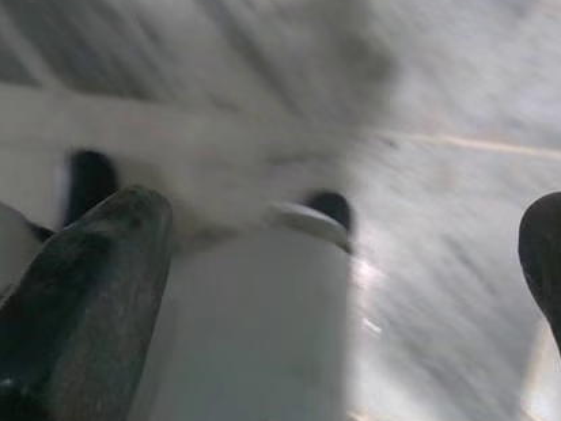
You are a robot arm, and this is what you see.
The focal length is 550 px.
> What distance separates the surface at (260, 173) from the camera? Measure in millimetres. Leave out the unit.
632
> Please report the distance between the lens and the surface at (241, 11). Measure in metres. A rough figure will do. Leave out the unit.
0.61
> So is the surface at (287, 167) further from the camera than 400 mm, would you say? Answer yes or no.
Yes
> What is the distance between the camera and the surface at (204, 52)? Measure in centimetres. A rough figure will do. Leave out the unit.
62
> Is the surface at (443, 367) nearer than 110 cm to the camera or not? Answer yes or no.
Yes
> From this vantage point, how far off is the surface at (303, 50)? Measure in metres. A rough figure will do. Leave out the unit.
0.61
